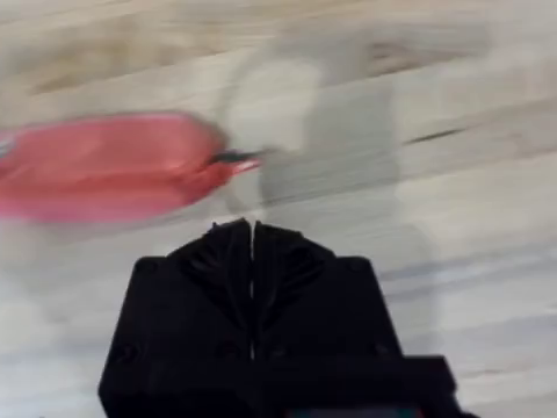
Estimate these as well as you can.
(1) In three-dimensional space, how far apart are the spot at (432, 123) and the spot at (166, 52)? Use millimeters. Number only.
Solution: 230
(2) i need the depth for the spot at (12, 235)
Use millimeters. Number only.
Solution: 382
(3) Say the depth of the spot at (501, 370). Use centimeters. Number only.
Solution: 41.7
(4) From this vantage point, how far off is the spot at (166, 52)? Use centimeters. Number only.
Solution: 34.7
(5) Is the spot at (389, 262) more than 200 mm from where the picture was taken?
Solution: Yes.
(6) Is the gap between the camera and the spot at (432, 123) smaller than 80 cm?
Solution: Yes.
